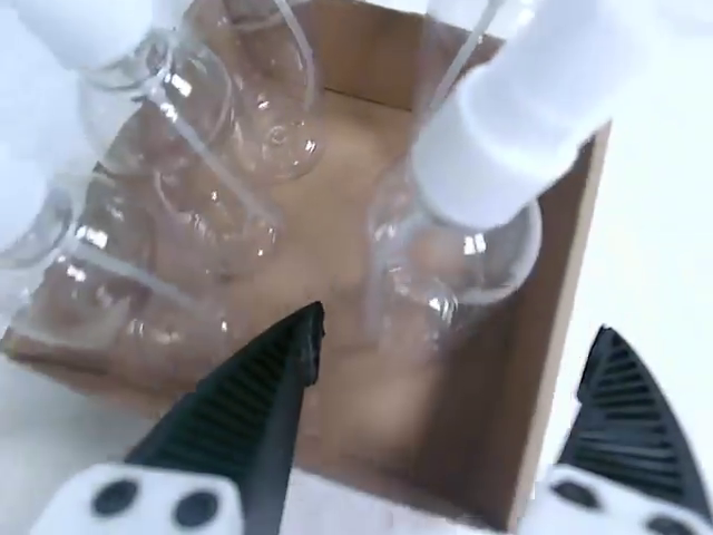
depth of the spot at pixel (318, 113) About 23.3 cm.
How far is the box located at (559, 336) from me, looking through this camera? About 13.8 cm.
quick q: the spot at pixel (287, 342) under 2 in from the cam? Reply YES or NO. NO.
